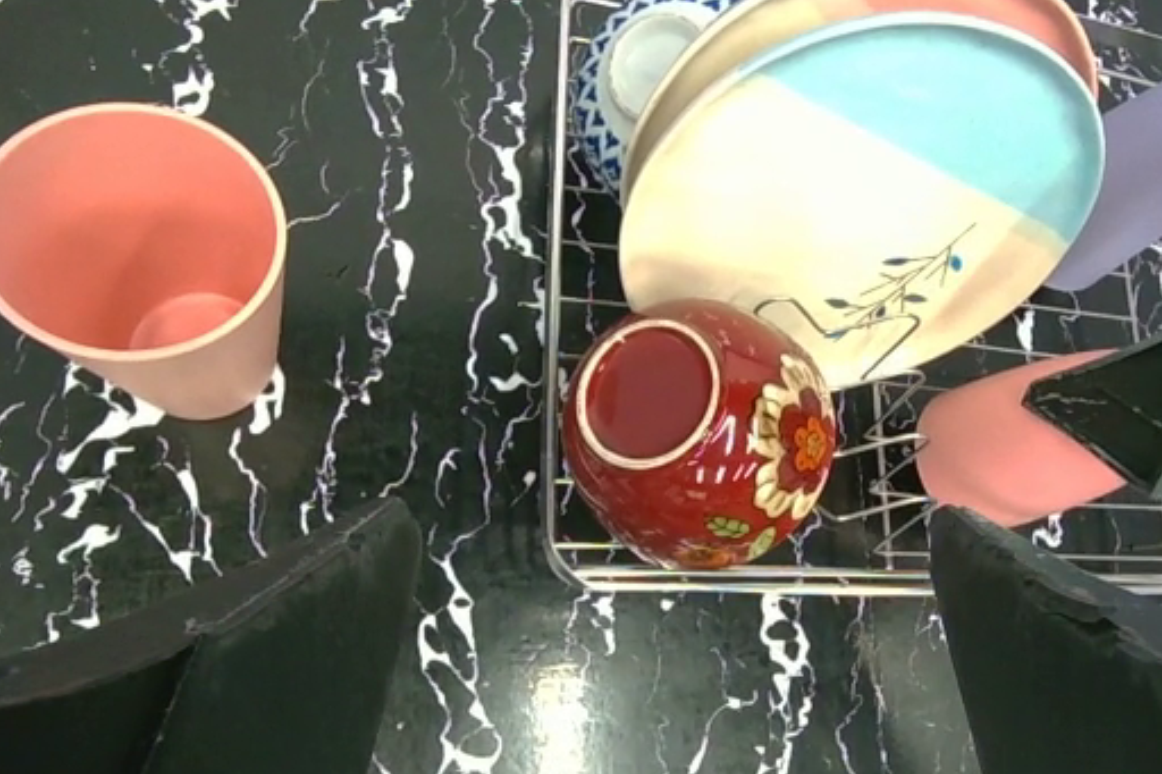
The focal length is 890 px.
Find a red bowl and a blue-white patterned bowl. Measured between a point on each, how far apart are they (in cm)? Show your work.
Red bowl: pixel (697, 411), depth: about 32.2 cm
Blue-white patterned bowl: pixel (647, 32), depth: about 38.3 cm
Gap in the image plane: about 16.6 cm
Depth gap = 38.3 - 32.2 = 6.1 cm
Total distance = sqrt(gap in the image plane^2 + depth gap^2) = sqrt(16.6^2 + 6.1^2) = 17.7 cm
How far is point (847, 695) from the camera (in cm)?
44.9
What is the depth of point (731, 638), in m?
0.436
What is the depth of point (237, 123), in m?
0.420
